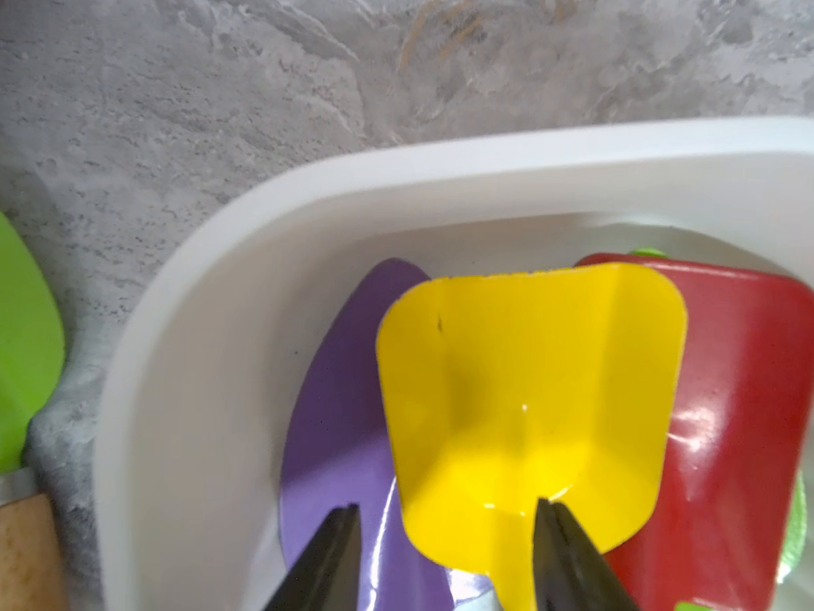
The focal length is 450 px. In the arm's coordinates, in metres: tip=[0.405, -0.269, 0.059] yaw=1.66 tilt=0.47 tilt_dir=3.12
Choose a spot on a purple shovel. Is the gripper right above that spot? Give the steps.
Purple shovel: pixel (336, 462)
Spot straight below the gripper: (442, 472)
Gap right in the picture ≈ -0.028 m
Gap up in the picture ≈ 0.002 m
Picture right, in the arm's axes = (cos(yaw), sin(yaw)) = (cos(1.66), sin(1.66)) = (-0.089, 0.996)
Picture up, in the arm's axes = (-sin(yaw), cos(yaw)) = (-0.996, -0.089)
Move = gap right * picture right + gap up * picture up = -0.028 * (-0.089, 0.996) + 0.002 * (-0.996, -0.089) = (0.001, -0.028) m
Goal = tip + move = (0.405, -0.269) + (0.001, -0.028) = (0.406, -0.297) m
Length of the move = sqrt(0.001^2 + (-0.028)^2) = 0.028 m
Lined up (within 0.02 m)? 0.028 >= 0.02, so no
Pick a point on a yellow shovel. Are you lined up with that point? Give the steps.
Yellow shovel: pixel (527, 368)
Spot straight below the gripper: (442, 472)
Gap right in the picture ≈ 0.022 m
Gap up in the picture ≈ 0.027 m
Picture right, in the arm's axes = (cos(yaw), sin(yaw)) = (cos(1.66), sin(1.66)) = (-0.089, 0.996)
Picture up, in the arm's axes = (-sin(yaw), cos(yaw)) = (-0.996, -0.089)
Move = gap right * picture right + gap up * picture up = 0.022 * (-0.089, 0.996) + 0.027 * (-0.996, -0.089) = (-0.029, 0.020) m
Goal = tip + move = (0.405, -0.269) + (-0.029, 0.020) = (0.376, -0.249) m
Length of the move = sqrt((-0.029)^2 + 0.020^2) = 0.035 m
Lined up (within 0.02 m)? 0.035 >= 0.02, so no
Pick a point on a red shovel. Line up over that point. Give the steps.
Red shovel: pixel (704, 556)
Spot straight below the gripper: (442, 472)
Gap right in the picture ≈ 0.073 m
Gap up in the picture ≈ -0.024 m
Picture right, in the arm's axes = (cos(yaw), sin(yaw)) = (cos(1.66), sin(1.66)) = (-0.089, 0.996)
Picture up, in the arm's axes = (-sin(yaw), cos(yaw)) = (-0.996, -0.089)
Move = gap right * picture right + gap up * picture up = 0.073 * (-0.089, 0.996) + (-0.024) * (-0.996, -0.089) = (0.017, 0.075) m
Goal = tip + move = (0.405, -0.269) + (0.017, 0.075) = (0.422, -0.194) m
Length of the move = sqrt(0.017^2 + 0.075^2) = 0.077 m
Lined up before the move (within 0.02 m)? 0.077 >= 0.02, so no
